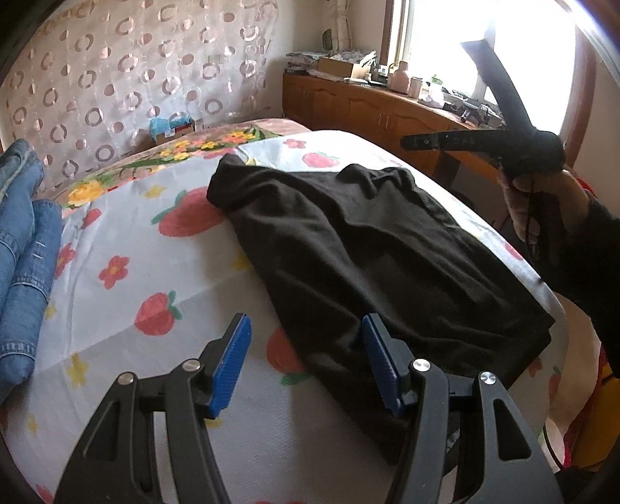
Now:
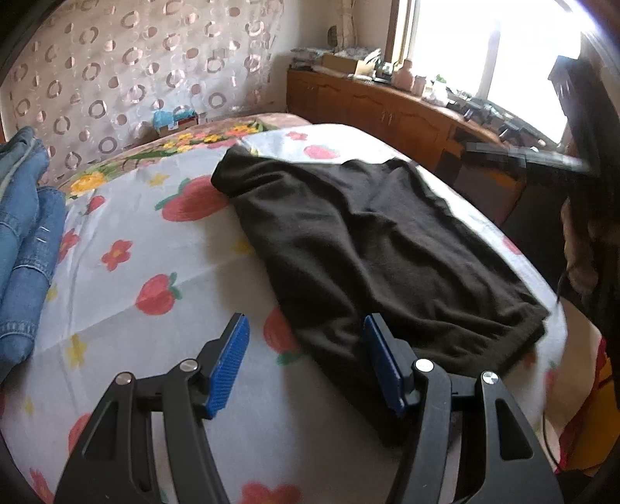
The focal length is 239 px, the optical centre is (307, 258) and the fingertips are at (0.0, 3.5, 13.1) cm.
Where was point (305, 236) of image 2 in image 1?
[303, 250]
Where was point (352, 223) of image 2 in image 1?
[349, 236]
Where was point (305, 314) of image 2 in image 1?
[308, 334]
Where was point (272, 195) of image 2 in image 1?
[269, 206]
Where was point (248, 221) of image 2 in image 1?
[245, 235]
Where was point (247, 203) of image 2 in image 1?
[244, 216]
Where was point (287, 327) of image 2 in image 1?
[290, 348]
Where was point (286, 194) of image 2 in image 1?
[282, 206]
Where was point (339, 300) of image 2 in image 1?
[340, 315]
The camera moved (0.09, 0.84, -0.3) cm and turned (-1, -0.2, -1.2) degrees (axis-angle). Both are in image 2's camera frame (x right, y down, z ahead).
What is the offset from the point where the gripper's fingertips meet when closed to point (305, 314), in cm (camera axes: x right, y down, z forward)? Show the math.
Same point in image 1: (308, 334)
Lens distortion: too large to triangulate
Depth by eye: about 13.4 cm
Right of the camera = (x - centre x) * depth / focal length = (305 - 307) * 13.4 / 239 = -0.1 cm
Down from the camera = (y - centre y) * depth / focal length = (314 - 258) * 13.4 / 239 = 3.1 cm
Offset = (right, down, depth) - fingertips = (-0.1, 3.1, 13.4) - (0.0, 3.5, 13.1) = (-0.1, -0.4, 0.3) cm
If I closed now, would that point be between the fingertips? yes
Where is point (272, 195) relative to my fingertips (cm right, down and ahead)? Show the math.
Same point in image 1: (269, 206)
Lens distortion: small
Without the rotation = (269, 206) rotated by (1, 0.2, 1.2) degrees = (271, 201)
Disparity in y = 201 - 195 = 6 px, too small to triangulate
Depth by eye: about 17.7 cm
Right of the camera: about -2.7 cm
Down from the camera: about -4.8 cm
Offset = (right, down, depth) - fingertips = (-2.7, -4.8, 17.7) - (0.0, 3.5, 13.1) = (-2.7, -8.3, 4.6) cm
If I closed now, would that point be between the fingertips? no
